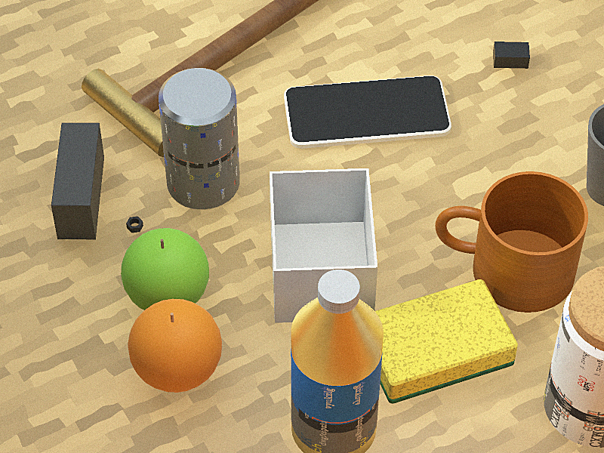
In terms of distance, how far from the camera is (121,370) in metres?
1.37

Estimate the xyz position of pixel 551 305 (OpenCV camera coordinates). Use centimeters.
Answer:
(21.3, 6.7, 140.6)

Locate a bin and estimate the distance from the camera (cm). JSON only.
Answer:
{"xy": [320, 234], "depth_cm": 145.3}

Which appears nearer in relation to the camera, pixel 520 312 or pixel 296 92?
pixel 520 312

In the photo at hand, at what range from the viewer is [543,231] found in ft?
4.75

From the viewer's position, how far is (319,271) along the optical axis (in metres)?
1.34

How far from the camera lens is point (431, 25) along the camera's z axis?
1615 mm

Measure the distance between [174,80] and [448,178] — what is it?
27.2cm

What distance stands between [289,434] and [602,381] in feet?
0.85

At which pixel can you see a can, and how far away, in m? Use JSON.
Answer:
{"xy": [200, 137], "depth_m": 1.391}

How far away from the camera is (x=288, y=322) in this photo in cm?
139.9

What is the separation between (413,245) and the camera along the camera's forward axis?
1.45 metres

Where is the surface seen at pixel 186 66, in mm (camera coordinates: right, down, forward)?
(-108, -151, 1546)

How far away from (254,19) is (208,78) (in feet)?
0.64

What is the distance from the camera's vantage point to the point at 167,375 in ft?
4.30

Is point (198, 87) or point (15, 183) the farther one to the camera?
point (15, 183)

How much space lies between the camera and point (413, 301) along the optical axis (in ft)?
4.51

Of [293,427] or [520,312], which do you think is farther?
[520,312]

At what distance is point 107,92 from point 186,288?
0.838 feet
